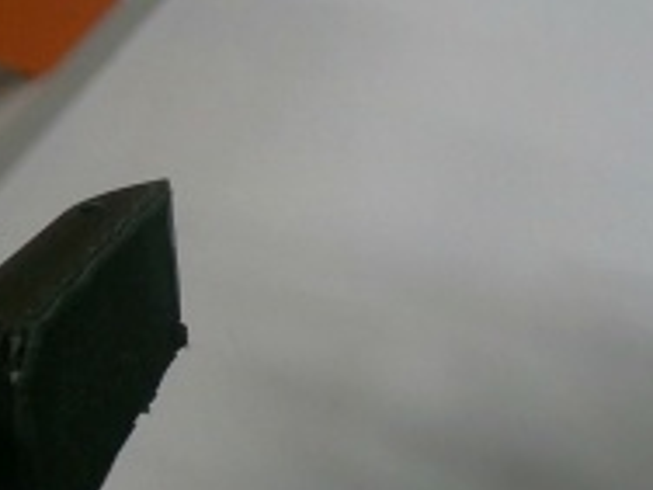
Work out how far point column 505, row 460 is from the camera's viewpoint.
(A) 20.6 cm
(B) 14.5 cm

(B)

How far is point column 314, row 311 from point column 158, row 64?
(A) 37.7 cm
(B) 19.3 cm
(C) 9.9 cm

(C)

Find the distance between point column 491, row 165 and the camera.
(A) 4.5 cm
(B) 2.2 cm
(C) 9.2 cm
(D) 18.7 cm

(D)

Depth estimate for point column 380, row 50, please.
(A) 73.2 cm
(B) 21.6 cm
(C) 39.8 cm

(B)

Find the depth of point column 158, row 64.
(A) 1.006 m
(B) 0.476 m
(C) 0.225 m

(C)

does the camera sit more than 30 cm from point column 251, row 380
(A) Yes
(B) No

(B)

